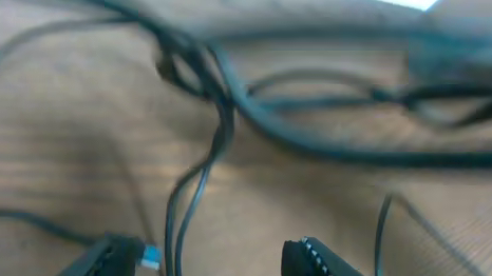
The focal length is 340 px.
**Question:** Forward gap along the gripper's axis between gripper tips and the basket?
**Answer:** I don't see the basket anywhere in the frame.

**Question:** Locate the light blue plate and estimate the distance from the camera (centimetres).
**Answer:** I don't see the light blue plate anywhere in the frame.

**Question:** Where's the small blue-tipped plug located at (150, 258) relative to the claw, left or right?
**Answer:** My answer: left.

